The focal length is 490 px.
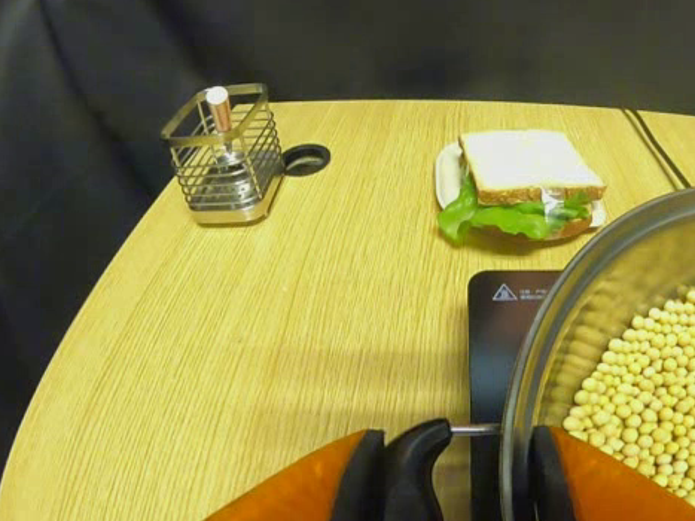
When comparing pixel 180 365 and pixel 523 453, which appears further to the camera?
pixel 180 365

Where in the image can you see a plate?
(450, 174)

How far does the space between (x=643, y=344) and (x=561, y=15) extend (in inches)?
17.38

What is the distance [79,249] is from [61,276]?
0.056 metres

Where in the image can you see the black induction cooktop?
[502, 322]

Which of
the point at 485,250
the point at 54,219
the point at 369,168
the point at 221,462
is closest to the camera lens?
the point at 221,462

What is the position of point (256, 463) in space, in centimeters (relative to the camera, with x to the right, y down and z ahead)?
(-5.8, 13.5, 25.4)

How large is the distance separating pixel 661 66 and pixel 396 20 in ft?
1.072

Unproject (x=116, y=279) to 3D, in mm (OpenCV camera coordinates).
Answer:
(-210, 22, 395)

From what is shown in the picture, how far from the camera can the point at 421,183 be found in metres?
0.423

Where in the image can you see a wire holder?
[223,154]

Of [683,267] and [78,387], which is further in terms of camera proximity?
[78,387]

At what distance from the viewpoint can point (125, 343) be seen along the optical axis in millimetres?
340

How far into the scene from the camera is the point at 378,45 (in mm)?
509

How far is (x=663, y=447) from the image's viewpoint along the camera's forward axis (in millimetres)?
146

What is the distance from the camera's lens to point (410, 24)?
47.9 centimetres

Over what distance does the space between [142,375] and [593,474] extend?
30.4 cm

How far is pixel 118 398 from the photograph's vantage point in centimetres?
30.3

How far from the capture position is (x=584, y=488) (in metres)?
0.092

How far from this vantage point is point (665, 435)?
14.8cm
